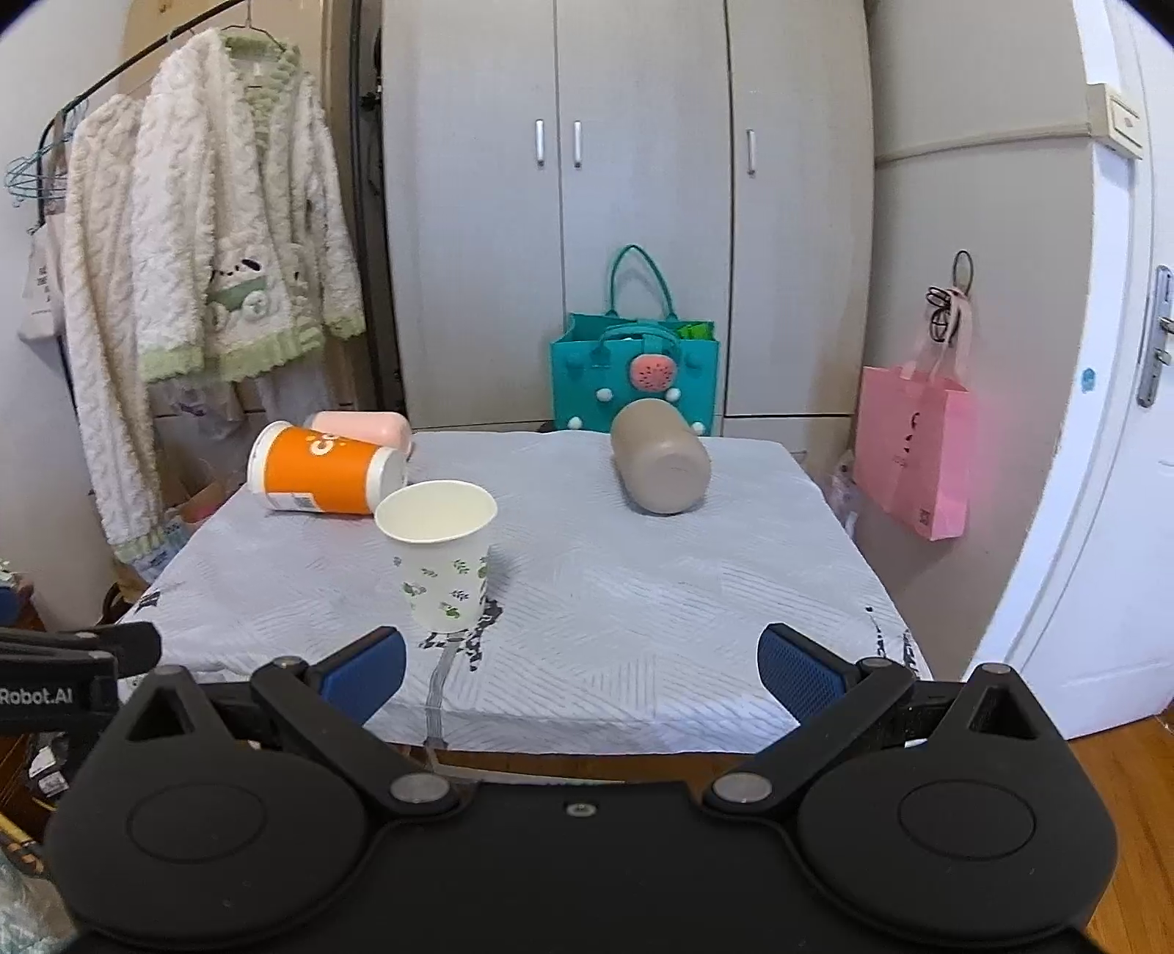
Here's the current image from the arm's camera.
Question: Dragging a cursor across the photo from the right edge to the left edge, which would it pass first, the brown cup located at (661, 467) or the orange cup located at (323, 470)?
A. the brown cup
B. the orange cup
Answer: A. the brown cup

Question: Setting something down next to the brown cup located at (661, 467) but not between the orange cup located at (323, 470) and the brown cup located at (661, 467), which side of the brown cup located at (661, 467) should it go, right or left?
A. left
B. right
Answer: B. right

